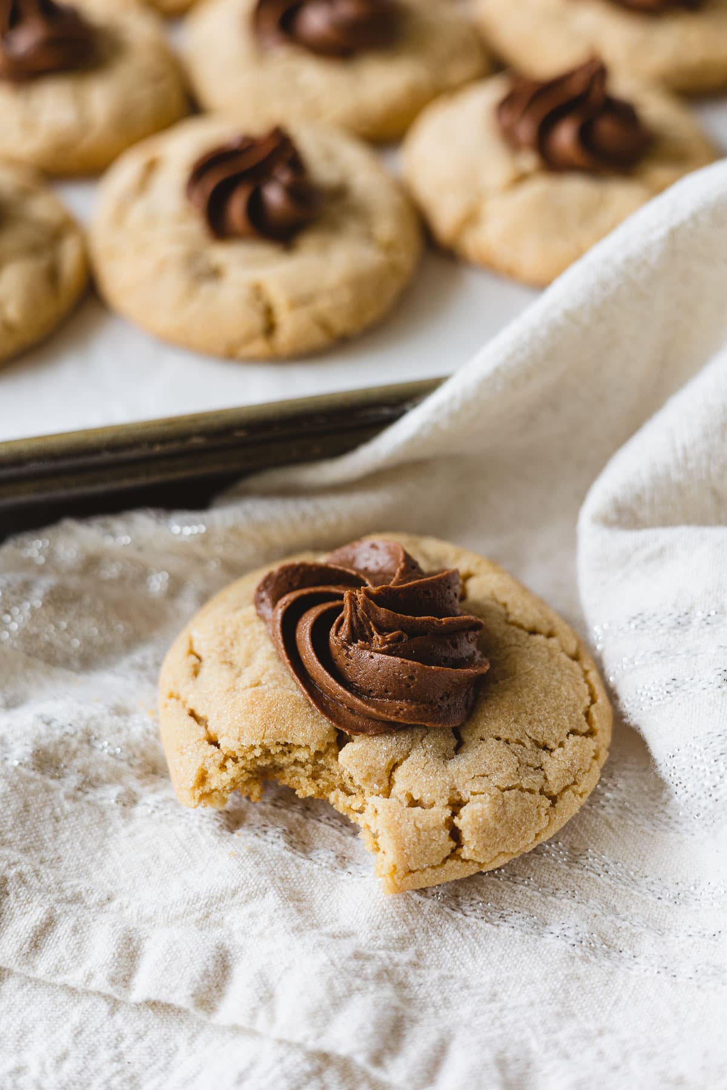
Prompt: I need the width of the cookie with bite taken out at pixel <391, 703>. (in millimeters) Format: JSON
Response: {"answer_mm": 70}

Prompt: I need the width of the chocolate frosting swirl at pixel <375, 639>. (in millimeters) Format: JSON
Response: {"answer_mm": 37}

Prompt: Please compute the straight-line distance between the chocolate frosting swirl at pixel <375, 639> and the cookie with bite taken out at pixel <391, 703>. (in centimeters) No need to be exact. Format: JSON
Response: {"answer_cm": 1}

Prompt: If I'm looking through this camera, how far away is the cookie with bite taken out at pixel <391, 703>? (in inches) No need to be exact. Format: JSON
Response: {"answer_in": 9}

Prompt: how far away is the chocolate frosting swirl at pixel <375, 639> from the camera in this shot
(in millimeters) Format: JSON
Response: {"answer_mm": 230}

